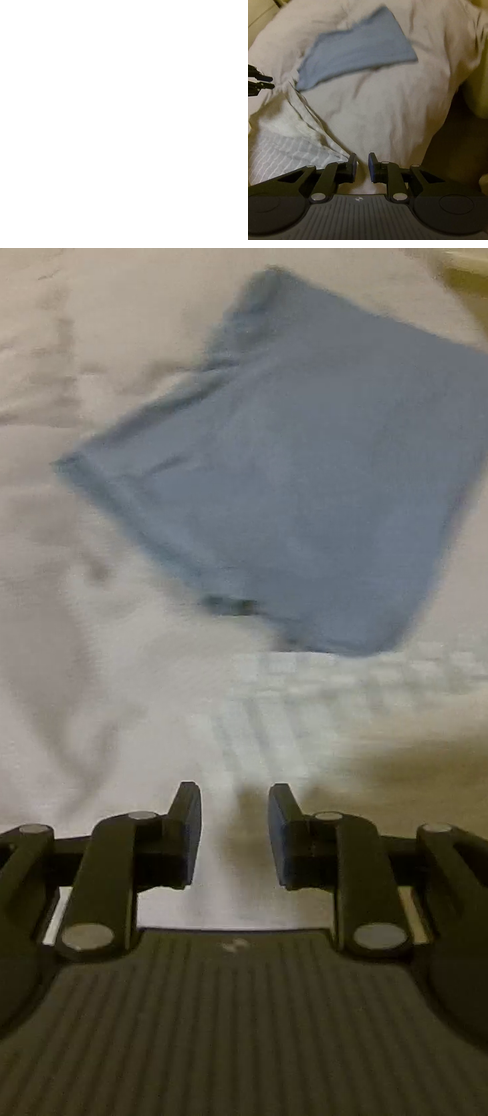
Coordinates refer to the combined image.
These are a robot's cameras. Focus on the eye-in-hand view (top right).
(1) The folded blue garment seen at 357,49 or the pale bedsheet seen at 388,103: which one is nearer the camera?
Solution: the pale bedsheet
(2) What's the length of the vector from the pale bedsheet seen at 388,103 to the folded blue garment seen at 357,49 in m? Roughly is fine.
Solution: approximately 0.16 m
(3) Could you estimate how far the grey striped garment seen at 290,140 is from the camera in m? Roughly is fine.
Solution: approximately 0.27 m
(4) What is the depth value of the spot at pixel 362,138 in m? Roughly is fine.
Solution: approximately 0.22 m
(5) Looking at this photo, what's the depth of the spot at pixel 386,34 in m? Roughly is fine.
Solution: approximately 0.28 m
